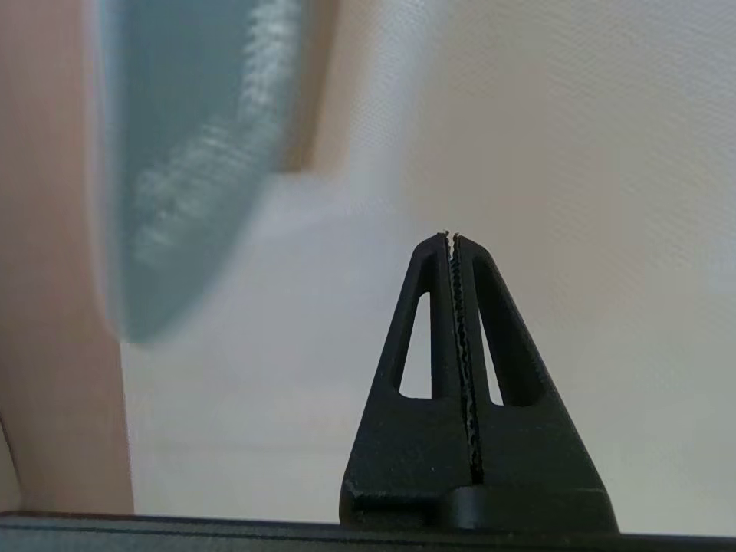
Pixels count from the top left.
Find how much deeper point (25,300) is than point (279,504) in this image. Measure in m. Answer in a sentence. That's about 0.194 meters.
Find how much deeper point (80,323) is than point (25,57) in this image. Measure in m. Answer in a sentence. That's about 0.115 meters.
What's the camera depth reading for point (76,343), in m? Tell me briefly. 0.455 meters or so.
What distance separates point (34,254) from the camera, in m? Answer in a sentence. The depth is 0.427 meters.
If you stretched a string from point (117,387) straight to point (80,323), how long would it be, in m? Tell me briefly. Estimated: 0.064 meters.
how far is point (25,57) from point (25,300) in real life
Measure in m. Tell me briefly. Just about 0.242 meters.
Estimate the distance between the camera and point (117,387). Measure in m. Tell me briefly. Roughly 0.446 meters from the viewpoint.
